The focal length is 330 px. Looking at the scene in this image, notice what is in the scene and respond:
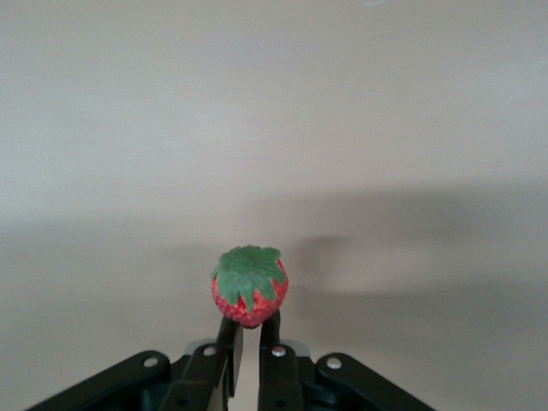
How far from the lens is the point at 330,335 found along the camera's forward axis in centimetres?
20.9

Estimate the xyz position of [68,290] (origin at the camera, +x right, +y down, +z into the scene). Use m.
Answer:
(-0.144, 0.058, 0.228)

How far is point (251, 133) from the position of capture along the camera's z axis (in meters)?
0.199

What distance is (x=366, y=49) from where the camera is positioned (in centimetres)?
18.5

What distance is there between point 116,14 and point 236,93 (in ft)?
0.293

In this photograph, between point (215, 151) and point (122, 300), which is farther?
point (122, 300)

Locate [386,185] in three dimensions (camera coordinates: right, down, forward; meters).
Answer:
(0.064, -0.013, 0.193)

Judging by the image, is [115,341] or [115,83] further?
[115,341]

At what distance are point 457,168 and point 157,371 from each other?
0.179 meters

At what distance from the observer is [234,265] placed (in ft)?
0.441

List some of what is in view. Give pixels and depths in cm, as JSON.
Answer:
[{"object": "small red strawberry", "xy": [249, 294], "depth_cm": 12.9}]

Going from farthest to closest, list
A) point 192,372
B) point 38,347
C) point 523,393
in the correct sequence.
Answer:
point 38,347, point 523,393, point 192,372

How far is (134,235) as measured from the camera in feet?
0.711

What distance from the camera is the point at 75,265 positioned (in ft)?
0.738

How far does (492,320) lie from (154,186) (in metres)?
0.222

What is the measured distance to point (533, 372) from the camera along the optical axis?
19.6cm

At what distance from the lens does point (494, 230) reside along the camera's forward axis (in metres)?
0.189
